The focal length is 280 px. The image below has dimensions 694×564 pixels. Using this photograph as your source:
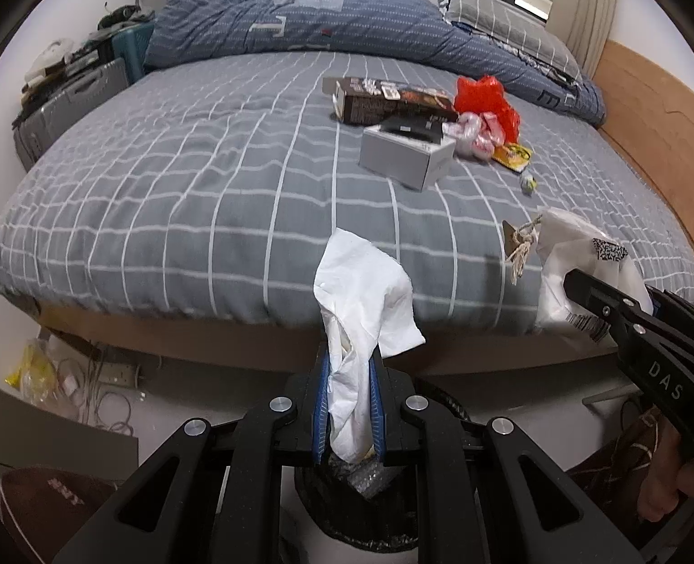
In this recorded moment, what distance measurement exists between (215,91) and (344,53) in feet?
1.902

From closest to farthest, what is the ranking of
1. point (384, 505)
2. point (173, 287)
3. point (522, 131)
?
point (173, 287) → point (384, 505) → point (522, 131)

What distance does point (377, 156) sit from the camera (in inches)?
9.39

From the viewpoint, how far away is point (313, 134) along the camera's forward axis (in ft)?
0.950

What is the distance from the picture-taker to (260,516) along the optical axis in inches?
1.48

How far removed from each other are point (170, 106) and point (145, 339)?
1.340ft

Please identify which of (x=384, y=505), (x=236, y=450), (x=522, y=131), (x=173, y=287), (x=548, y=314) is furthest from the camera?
(x=522, y=131)

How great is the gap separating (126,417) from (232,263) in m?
0.713

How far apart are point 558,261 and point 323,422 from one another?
15.8 centimetres

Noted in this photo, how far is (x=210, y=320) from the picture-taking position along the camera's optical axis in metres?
0.224

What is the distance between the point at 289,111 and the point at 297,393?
1.228ft

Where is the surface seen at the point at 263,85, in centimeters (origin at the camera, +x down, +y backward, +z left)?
(-37.6, -41.9, 15.9)

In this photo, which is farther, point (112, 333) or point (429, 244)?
point (112, 333)

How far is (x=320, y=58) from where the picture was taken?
0.646 metres

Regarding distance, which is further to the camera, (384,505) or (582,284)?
(384,505)

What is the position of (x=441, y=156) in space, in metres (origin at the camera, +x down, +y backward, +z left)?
(-0.116, -0.228, -0.087)

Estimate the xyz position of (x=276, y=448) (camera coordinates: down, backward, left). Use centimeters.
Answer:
(4.3, -6.1, 1.8)

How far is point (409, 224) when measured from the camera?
213mm

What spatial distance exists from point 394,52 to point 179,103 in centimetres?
74.8

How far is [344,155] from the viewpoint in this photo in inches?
10.64

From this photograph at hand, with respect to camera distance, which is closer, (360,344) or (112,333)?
(360,344)

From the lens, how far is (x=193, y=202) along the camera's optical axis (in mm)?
209

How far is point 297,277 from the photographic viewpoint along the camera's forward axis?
0.654 feet
